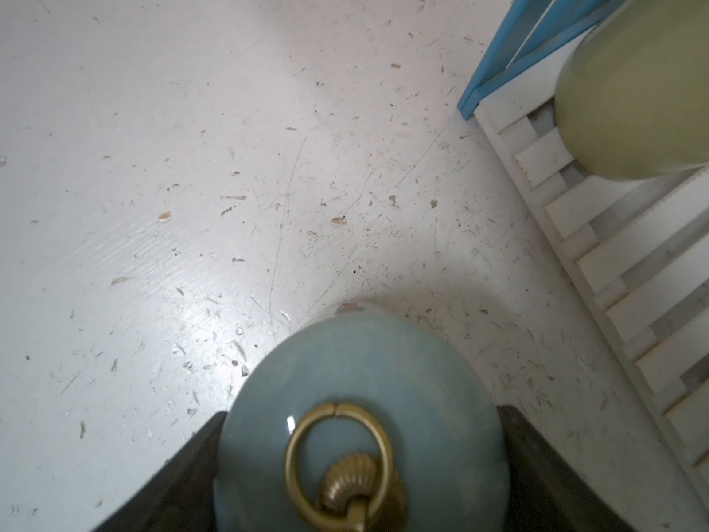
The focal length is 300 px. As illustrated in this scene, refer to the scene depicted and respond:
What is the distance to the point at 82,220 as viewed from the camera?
15.9 cm

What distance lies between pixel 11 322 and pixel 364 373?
0.196 meters

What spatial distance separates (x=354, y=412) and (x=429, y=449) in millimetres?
19

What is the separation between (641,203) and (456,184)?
10.7cm

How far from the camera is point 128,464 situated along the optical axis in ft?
0.519

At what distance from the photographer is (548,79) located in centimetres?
15.6

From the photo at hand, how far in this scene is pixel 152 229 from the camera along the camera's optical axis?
162 mm

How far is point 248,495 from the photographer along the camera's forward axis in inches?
2.70

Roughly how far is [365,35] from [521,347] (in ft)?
0.634

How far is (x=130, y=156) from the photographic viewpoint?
16.2 centimetres

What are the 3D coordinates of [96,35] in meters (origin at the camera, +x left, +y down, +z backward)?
(0.140, -0.117, -0.162)

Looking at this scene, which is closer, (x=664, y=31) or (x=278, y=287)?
(x=664, y=31)

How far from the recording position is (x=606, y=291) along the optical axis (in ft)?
0.529

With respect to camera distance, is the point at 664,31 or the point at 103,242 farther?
the point at 103,242

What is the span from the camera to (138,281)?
0.160 metres

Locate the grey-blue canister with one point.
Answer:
[341,360]

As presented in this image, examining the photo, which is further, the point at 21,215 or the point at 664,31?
the point at 21,215

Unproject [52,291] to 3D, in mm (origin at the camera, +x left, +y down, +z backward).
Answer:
(156, 12, -157)
